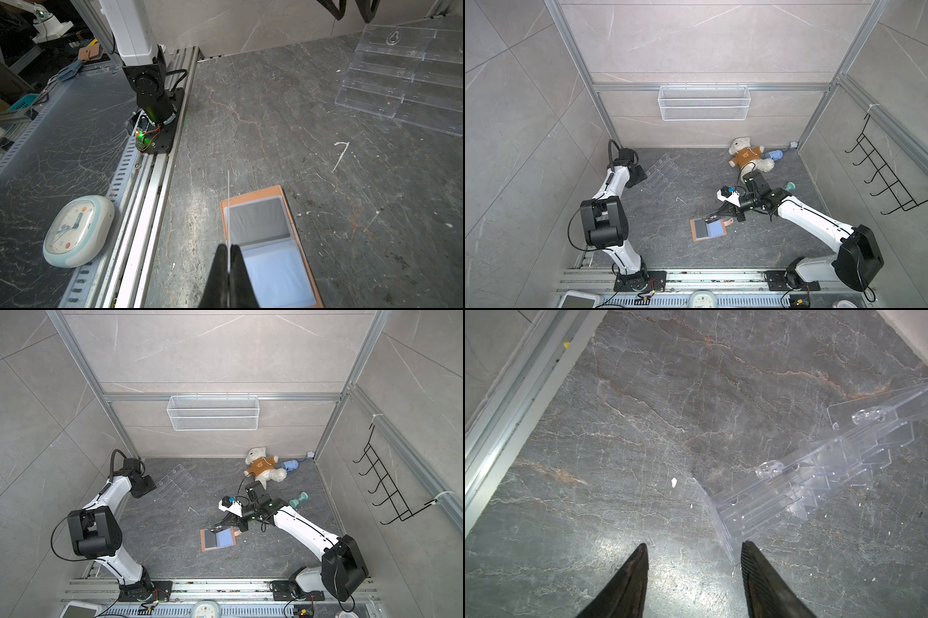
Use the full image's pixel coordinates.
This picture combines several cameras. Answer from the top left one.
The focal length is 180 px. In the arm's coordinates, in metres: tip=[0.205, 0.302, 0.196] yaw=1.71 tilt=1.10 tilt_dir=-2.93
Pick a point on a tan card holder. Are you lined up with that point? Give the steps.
Tan card holder: pixel (284, 204)
Going straight down, the gripper lands at: (247, 274)
Error right in the picture ≈ 0.064 m
Error up in the picture ≈ 0.083 m
Picture right, in the arm's axes = (cos(yaw), sin(yaw)) = (cos(1.71), sin(1.71)) = (-0.139, 0.990)
Picture up, in the arm's axes = (-sin(yaw), cos(yaw)) = (-0.990, -0.139)
Move = error right × picture right + error up × picture up = 0.064 × (-0.139, 0.990) + 0.083 × (-0.990, -0.139) = (-0.091, 0.052) m
Goal = tip + move = (0.205, 0.302) + (-0.091, 0.052) = (0.114, 0.354) m
Length of the move = √((-0.091)² + 0.052²) = 0.105 m
Lined up (within 0.02 m)? 0.105 ≥ 0.02, so no
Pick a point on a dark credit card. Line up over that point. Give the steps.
Dark credit card: pixel (259, 221)
Going straight down, the gripper lands at: (247, 274)
Error right in the picture ≈ 0.024 m
Error up in the picture ≈ 0.062 m
Picture right, in the arm's axes = (cos(yaw), sin(yaw)) = (cos(1.71), sin(1.71)) = (-0.139, 0.990)
Picture up, in the arm's axes = (-sin(yaw), cos(yaw)) = (-0.990, -0.139)
Move = error right × picture right + error up × picture up = 0.024 × (-0.139, 0.990) + 0.062 × (-0.990, -0.139) = (-0.065, 0.015) m
Goal = tip + move = (0.205, 0.302) + (-0.065, 0.015) = (0.140, 0.317) m
Length of the move = √((-0.065)² + 0.015²) = 0.067 m
Lined up already (within 0.02 m)? 0.067 ≥ 0.02, so no
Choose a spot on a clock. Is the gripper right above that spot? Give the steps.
Clock: pixel (78, 231)
Going straight down, the gripper lands at: (247, 274)
Error right in the picture ≈ -0.261 m
Error up in the picture ≈ 0.056 m
Picture right, in the arm's axes = (cos(yaw), sin(yaw)) = (cos(1.71), sin(1.71)) = (-0.139, 0.990)
Picture up, in the arm's axes = (-sin(yaw), cos(yaw)) = (-0.990, -0.139)
Move = error right × picture right + error up × picture up = -0.261 × (-0.139, 0.990) + 0.056 × (-0.990, -0.139) = (-0.019, -0.266) m
Goal = tip + move = (0.205, 0.302) + (-0.019, -0.266) = (0.186, 0.036) m
Length of the move = √((-0.019)² + (-0.266)²) = 0.267 m
Lined up (within 0.02 m)? 0.267 ≥ 0.02, so no
